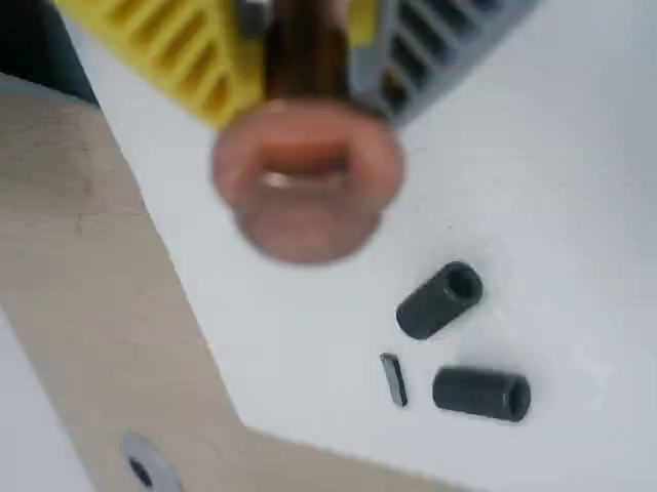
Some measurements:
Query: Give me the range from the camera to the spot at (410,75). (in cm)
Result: approx. 8.5 centimetres
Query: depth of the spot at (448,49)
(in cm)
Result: approx. 8.0 centimetres
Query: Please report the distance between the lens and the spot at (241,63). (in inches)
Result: approx. 3.3 inches
